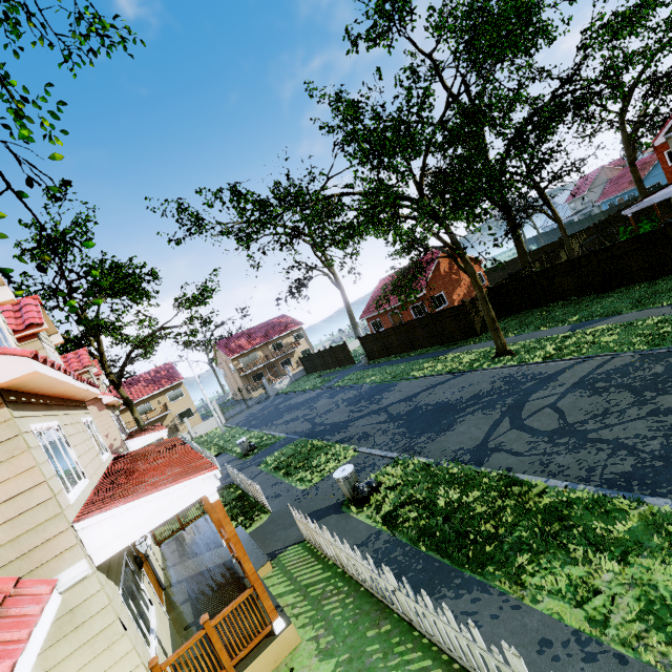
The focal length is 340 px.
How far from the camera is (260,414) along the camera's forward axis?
3219 cm

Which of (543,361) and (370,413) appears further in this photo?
(370,413)

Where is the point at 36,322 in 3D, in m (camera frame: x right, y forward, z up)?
(-8.91, 9.98, 0.39)

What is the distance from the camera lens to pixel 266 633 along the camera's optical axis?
5855 millimetres

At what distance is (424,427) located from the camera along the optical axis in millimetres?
12727

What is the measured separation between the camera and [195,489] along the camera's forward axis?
18.8 ft

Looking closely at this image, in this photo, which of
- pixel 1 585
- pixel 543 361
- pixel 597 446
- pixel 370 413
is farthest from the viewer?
pixel 370 413

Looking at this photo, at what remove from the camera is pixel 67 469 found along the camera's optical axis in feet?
20.2

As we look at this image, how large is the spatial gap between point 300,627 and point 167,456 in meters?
4.91

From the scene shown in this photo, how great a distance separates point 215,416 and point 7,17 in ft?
85.8

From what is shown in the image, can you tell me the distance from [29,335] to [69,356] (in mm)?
10846

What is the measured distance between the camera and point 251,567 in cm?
592

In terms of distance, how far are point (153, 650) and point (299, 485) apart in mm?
7103

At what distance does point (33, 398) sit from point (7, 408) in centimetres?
154

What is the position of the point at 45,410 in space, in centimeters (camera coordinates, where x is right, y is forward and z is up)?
(-558, 646, -142)

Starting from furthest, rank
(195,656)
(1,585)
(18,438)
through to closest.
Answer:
1. (195,656)
2. (18,438)
3. (1,585)

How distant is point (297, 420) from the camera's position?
23047 mm

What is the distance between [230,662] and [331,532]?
3.70 metres

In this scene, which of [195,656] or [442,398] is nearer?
[195,656]

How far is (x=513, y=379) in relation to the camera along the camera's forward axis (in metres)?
13.2

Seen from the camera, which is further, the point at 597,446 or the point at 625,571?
the point at 597,446

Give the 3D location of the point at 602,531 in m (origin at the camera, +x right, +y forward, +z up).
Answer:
(4.45, 5.61, -3.27)

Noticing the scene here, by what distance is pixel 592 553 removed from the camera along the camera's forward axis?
529 centimetres
